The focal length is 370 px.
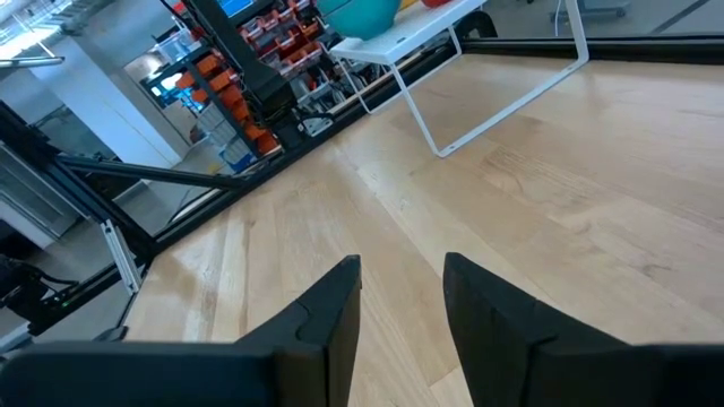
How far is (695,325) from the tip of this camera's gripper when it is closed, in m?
0.169

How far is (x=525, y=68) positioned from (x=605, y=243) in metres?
0.352

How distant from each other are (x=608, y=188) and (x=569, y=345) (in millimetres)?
261

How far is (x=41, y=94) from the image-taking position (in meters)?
4.360

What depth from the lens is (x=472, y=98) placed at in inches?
20.34

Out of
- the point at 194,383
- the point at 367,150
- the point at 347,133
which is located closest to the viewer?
the point at 194,383

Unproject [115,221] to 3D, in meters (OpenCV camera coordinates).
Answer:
(-0.463, 0.028, 0.677)

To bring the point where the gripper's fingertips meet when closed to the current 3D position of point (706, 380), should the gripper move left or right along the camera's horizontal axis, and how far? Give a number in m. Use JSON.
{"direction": "right", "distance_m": 0.022}

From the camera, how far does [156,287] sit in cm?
58.8

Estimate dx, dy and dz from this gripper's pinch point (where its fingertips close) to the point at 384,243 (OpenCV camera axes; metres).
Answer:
(0.009, 0.018, 0.252)

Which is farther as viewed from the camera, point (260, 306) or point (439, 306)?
point (260, 306)

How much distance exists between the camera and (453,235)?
31.7 cm

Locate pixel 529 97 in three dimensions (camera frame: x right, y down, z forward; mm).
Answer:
(196, -128, 429)

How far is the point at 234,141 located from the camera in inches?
115.77

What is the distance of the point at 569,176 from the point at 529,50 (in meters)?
0.310

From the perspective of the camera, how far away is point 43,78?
4302 millimetres

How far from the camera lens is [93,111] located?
4.535 meters

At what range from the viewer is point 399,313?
28.0cm

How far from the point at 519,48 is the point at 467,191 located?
320 millimetres

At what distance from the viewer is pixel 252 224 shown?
0.581 meters

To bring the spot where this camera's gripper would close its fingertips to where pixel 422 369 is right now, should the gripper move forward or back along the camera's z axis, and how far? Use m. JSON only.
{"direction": "forward", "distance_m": 0.124}

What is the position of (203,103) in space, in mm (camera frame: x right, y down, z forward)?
(-1235, -788, 2796)

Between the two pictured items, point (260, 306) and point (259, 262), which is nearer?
point (260, 306)

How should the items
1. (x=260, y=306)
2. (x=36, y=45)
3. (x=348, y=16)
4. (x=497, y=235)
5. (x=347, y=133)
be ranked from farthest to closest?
1. (x=36, y=45)
2. (x=347, y=133)
3. (x=348, y=16)
4. (x=260, y=306)
5. (x=497, y=235)

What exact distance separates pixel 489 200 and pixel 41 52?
18.735ft

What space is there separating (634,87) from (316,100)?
2177 millimetres

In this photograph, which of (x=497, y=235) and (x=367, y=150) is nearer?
(x=497, y=235)
